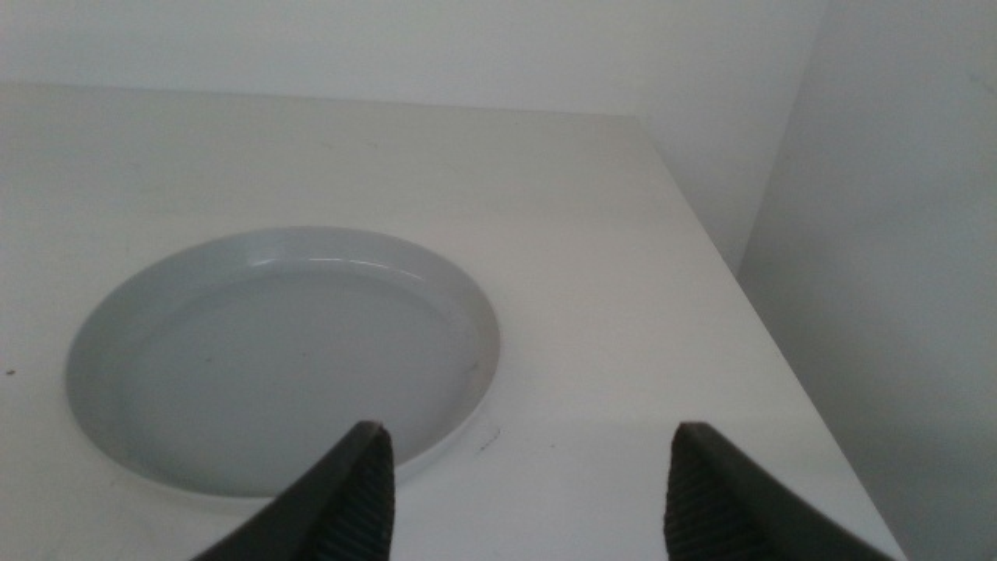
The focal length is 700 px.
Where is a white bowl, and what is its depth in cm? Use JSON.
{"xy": [292, 332], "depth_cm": 34.9}
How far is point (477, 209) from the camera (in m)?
0.473
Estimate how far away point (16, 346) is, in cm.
32.9
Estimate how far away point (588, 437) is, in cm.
30.9
